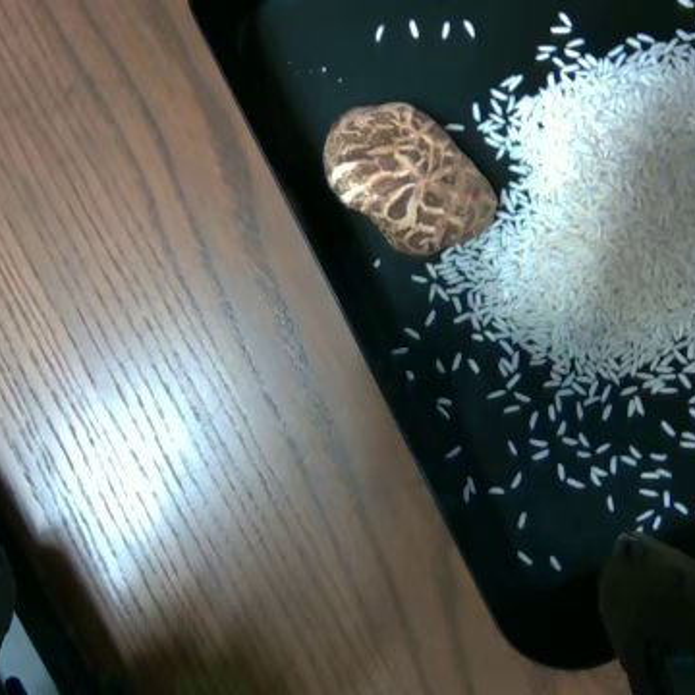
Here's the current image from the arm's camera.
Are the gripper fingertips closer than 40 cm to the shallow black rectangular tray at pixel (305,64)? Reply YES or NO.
YES
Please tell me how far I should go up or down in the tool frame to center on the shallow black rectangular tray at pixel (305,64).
6.4 cm up
